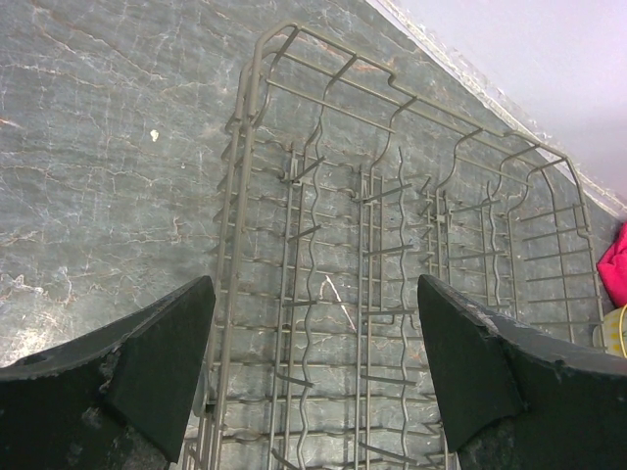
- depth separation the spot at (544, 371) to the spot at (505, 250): 46 cm.
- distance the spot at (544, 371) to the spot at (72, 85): 36 cm.
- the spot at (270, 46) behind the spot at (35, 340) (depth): 15 cm.
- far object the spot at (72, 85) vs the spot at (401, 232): The spot at (401, 232).
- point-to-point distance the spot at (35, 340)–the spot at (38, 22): 25 cm.
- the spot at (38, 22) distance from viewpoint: 30 cm.
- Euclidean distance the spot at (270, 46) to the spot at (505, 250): 40 cm.
